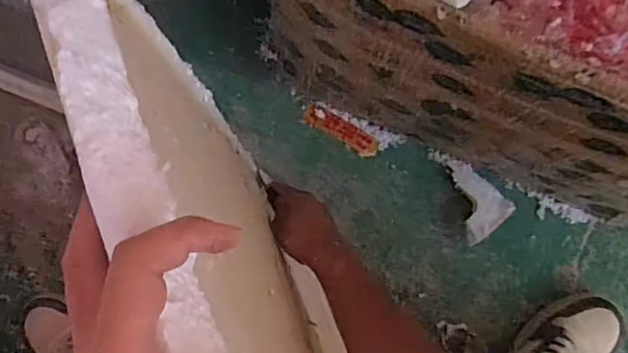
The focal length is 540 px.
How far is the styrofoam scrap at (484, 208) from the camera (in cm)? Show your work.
Opposite edges: (453, 159), (476, 245)
Physical size ≈ 12.5 cm
Apparent size = √((476 − 453)² + (245 − 159)²) = 89 px
Distance from the camera = focal length × physical size ÷ apparent size = 540 × 12.5 ÷ 89 = 75.8 cm
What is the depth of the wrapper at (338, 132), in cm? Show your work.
Opposite edges: (306, 109), (377, 152)
Physical size ≈ 12.4 cm
Apparent size = √((377 − 306)² + (152 − 109)²) = 83 px
Distance from the camera = focal length × physical size ÷ apparent size = 540 × 12.4 ÷ 83 = 80.7 cm
